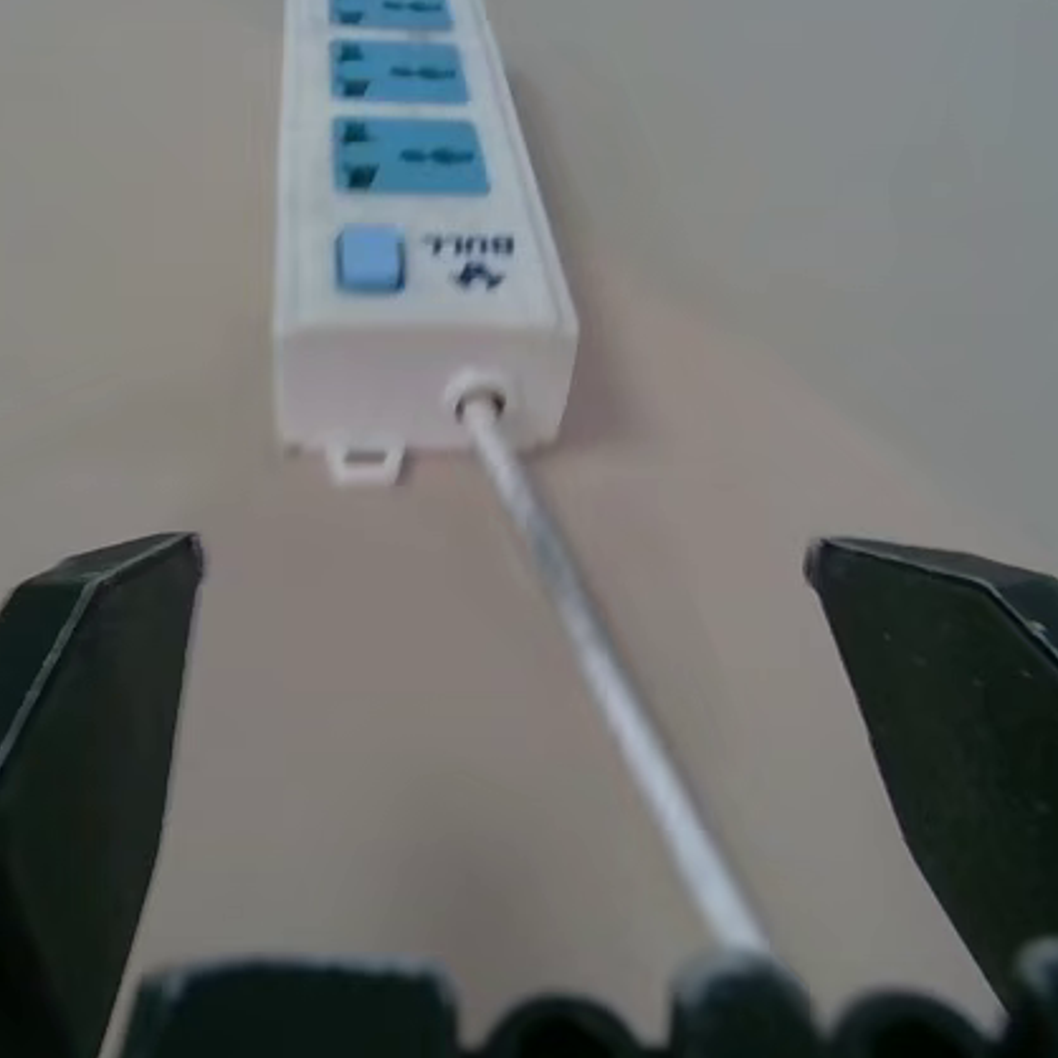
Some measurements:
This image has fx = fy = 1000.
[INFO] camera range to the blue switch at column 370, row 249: 20 cm
